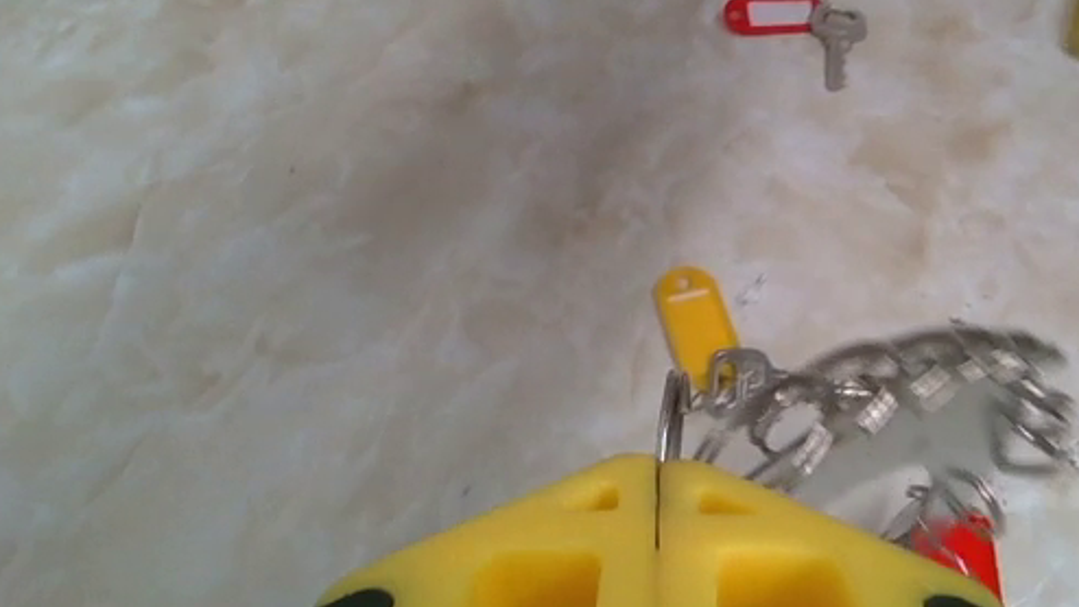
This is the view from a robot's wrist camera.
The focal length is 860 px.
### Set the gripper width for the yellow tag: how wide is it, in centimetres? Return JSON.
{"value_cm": 2.3}

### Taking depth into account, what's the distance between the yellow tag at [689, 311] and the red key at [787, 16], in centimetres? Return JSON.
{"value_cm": 16.3}

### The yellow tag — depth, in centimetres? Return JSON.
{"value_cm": 29.7}

